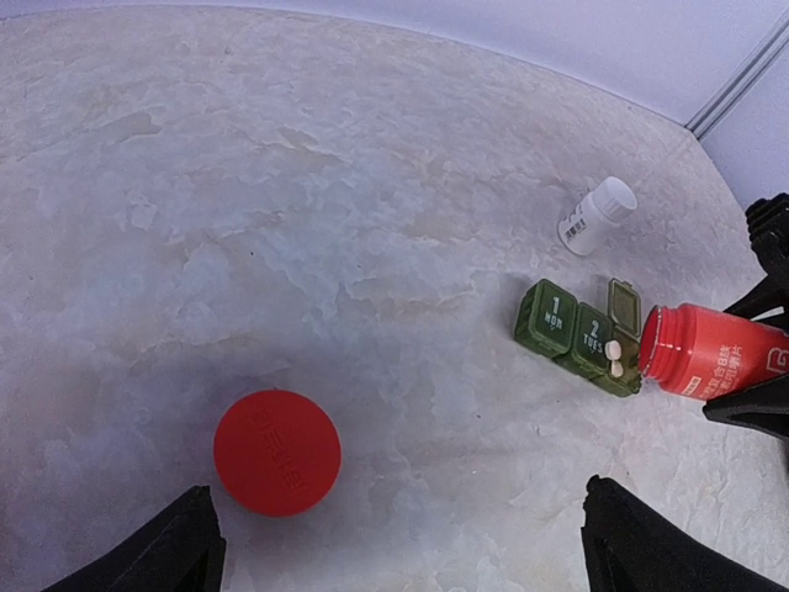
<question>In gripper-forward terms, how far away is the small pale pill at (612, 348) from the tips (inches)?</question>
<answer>Approximately 5.4 in.</answer>
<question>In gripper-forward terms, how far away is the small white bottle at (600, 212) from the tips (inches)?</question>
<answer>Approximately 8.0 in.</answer>
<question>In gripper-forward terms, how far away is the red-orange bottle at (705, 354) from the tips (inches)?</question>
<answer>Approximately 3.5 in.</answer>
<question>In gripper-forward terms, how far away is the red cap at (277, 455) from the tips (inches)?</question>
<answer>Approximately 2.1 in.</answer>
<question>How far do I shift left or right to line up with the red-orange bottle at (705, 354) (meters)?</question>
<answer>That's 0.160 m to the right.</answer>
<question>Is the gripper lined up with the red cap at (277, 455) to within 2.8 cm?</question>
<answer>no</answer>
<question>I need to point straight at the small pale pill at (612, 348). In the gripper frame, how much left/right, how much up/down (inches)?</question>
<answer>It's 5.1 in to the right and 1.8 in down in the gripper's frame.</answer>
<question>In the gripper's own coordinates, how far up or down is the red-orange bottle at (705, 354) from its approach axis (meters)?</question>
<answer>You'd move 0.021 m down.</answer>
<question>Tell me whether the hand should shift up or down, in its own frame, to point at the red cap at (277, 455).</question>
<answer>In the gripper's own frame, the vertical direction toward the red cap at (277, 455) is down.</answer>
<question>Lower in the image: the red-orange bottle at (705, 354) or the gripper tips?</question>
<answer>The gripper tips are lower in the image.</answer>
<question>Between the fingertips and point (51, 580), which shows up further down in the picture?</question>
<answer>Point (51, 580) is further down in the picture.</answer>
